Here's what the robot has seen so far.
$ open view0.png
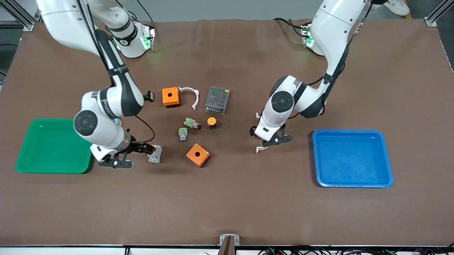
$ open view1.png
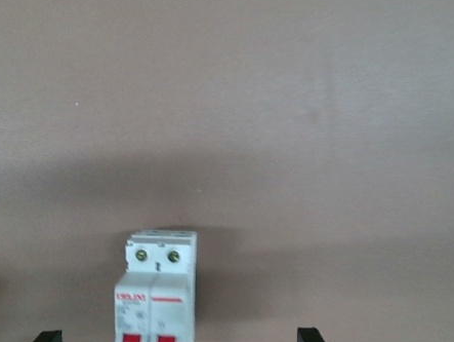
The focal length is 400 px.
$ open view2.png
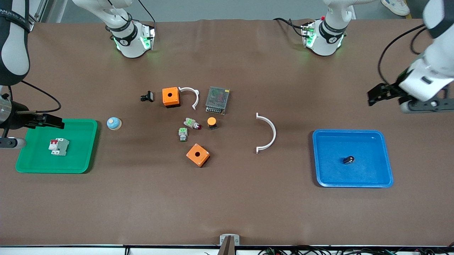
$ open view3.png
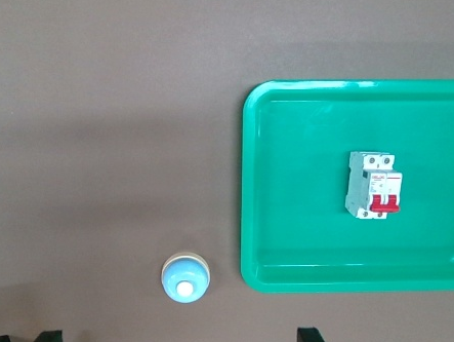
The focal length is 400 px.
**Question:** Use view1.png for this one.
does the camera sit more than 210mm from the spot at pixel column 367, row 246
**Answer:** Yes

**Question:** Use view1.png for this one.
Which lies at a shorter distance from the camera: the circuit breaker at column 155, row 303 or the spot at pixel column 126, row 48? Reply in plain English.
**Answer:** In the comparison between the circuit breaker at column 155, row 303 and the spot at pixel column 126, row 48, the closer to the camera is the circuit breaker at column 155, row 303.

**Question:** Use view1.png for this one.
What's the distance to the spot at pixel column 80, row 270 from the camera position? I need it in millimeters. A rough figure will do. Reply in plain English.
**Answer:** The image puts the spot at pixel column 80, row 270 at a depth of 259mm.

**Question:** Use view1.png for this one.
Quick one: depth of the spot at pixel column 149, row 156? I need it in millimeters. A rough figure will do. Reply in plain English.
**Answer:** The distance from the camera to the spot at pixel column 149, row 156 is 252mm.

